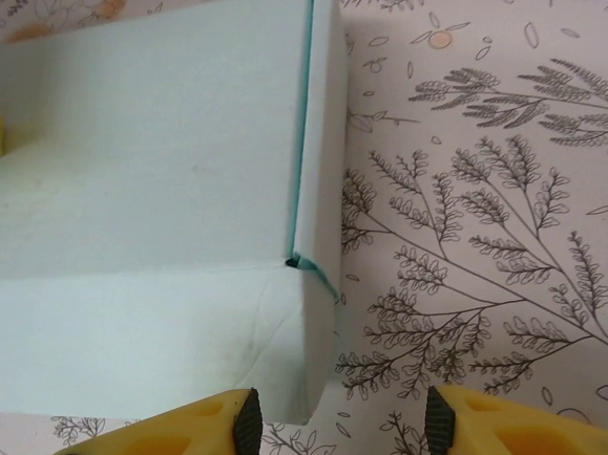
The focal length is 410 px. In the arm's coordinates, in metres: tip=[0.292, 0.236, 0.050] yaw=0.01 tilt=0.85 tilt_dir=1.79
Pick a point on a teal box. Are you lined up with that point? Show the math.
Teal box: pixel (171, 164)
Spot straight below the gripper: (370, 408)
Offset right in the image ≈ -0.050 m
Offset up in the image ≈ 0.069 m
Image right, in the arm's axes = (cos(yaw), sin(yaw)) = (cos(0.01), sin(0.01)) = (1.000, 0.010)
Image up, in the arm's axes = (-sin(yaw), cos(yaw)) = (-0.010, 1.000)
Move = offset right * image right + offset up * image up = -0.050 * (1.000, 0.010) + 0.069 * (-0.010, 1.000) = (-0.051, 0.069) m
Goal = tip + move = (0.292, 0.236) + (-0.051, 0.069) = (0.241, 0.305) m
Distance to move = sqrt((-0.051)^2 + 0.069^2) = 0.086 m
Lined up (within 0.02 m)? 0.086 >= 0.02, so no
